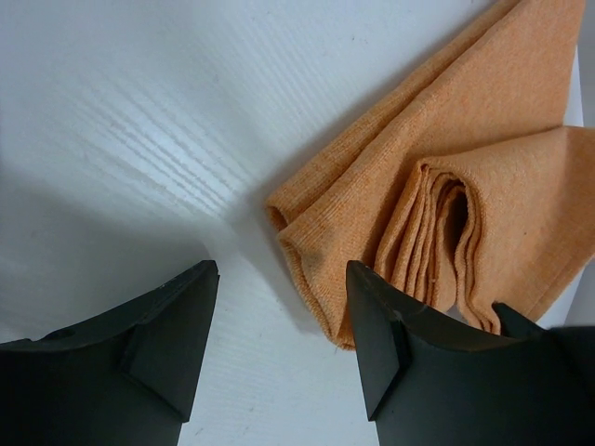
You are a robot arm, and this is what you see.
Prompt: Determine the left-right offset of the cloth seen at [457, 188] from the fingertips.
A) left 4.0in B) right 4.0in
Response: B

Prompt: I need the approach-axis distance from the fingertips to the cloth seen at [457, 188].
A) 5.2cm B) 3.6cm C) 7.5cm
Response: C

